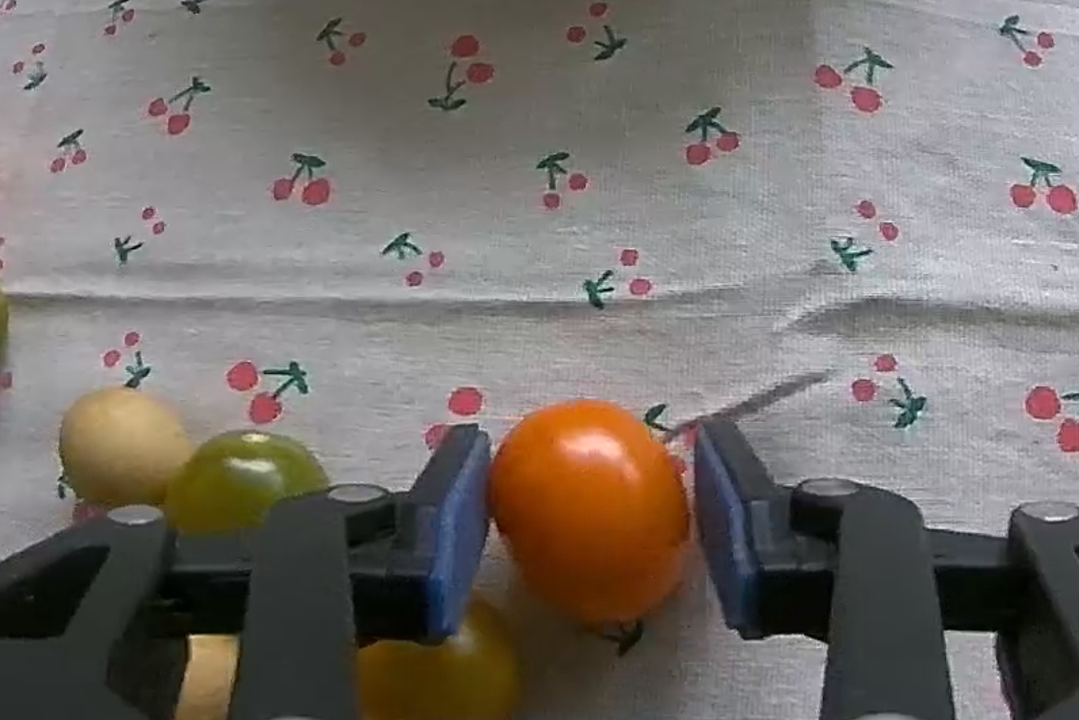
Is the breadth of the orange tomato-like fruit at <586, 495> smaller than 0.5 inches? no
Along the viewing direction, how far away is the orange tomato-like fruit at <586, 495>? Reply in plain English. From the viewpoint of this photo, the orange tomato-like fruit at <586, 495> is 5.0 inches away.
